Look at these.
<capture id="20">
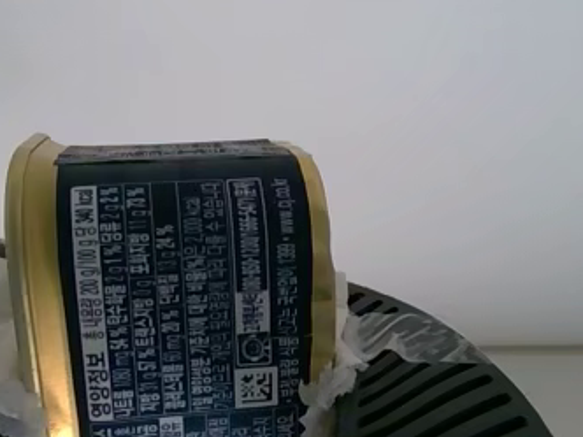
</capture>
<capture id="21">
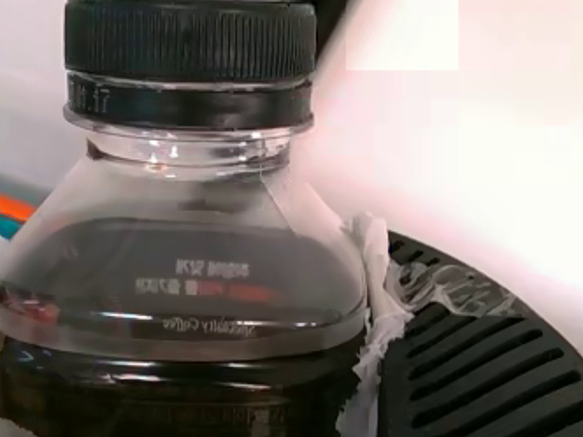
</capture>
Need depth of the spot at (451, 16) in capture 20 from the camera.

735 mm

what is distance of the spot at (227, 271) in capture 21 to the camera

93 mm

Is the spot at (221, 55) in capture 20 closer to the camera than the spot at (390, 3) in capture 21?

no

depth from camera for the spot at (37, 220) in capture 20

93 mm

